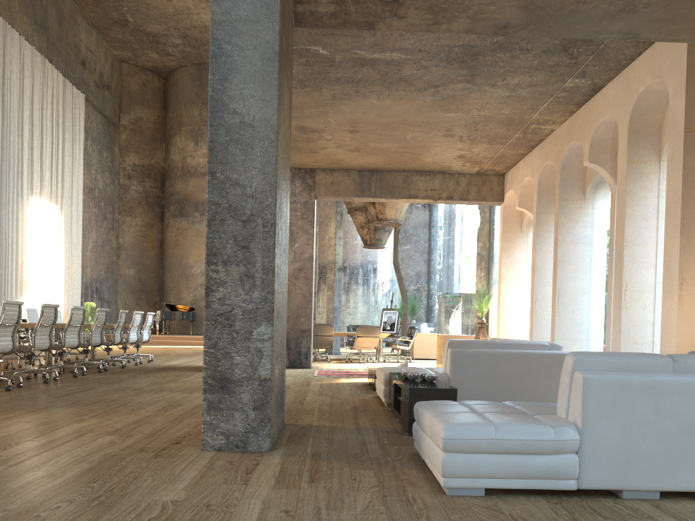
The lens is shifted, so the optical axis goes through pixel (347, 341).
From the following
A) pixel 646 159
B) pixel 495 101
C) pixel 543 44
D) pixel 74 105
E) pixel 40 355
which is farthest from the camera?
pixel 74 105

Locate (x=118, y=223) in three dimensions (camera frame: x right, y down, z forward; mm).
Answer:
(-9531, -4895, 24817)

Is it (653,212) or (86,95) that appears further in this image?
(86,95)

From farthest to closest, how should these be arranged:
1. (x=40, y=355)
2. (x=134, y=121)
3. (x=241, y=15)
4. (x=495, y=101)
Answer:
1. (x=134, y=121)
2. (x=40, y=355)
3. (x=495, y=101)
4. (x=241, y=15)

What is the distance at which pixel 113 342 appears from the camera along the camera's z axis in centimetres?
1022

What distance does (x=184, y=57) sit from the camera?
2408 cm

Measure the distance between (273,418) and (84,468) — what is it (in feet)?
3.96

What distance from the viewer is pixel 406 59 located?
6712 mm

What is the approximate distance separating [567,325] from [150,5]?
18.8 m

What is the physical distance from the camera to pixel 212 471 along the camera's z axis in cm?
330

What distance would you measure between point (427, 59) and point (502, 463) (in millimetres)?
5346

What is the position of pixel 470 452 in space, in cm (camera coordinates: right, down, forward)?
(60, 54, 291)

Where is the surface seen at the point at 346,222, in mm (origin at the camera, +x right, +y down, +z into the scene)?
(-42, -4959, 24854)

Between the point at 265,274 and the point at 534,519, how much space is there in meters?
2.18

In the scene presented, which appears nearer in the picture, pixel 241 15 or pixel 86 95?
pixel 241 15

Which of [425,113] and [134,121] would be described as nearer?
[425,113]

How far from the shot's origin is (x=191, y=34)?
72.8ft

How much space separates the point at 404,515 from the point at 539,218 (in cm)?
813

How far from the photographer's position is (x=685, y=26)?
185 inches

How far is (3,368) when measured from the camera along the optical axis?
31.9ft

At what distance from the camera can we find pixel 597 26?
4.74 m

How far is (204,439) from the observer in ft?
12.6

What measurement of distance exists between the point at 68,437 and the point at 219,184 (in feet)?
6.69
